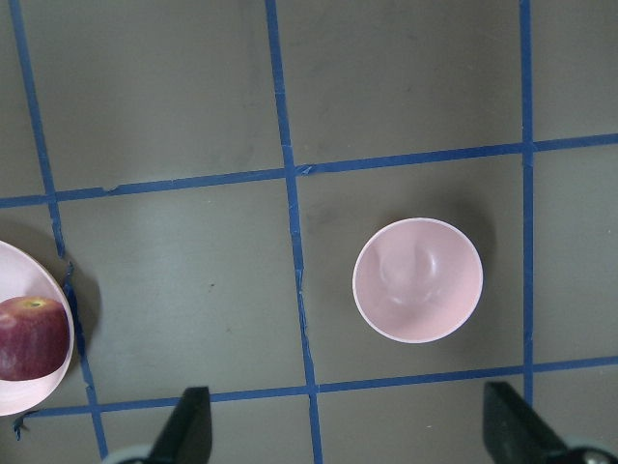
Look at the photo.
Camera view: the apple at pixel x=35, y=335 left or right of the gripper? Left.
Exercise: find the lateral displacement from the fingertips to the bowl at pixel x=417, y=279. 95 mm to the right.
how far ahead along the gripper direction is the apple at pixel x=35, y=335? 242 mm.
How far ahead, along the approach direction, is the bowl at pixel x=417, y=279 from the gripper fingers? 302 mm.
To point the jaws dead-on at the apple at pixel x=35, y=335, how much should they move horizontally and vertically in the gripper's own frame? 267 mm to the left, 62 mm down.
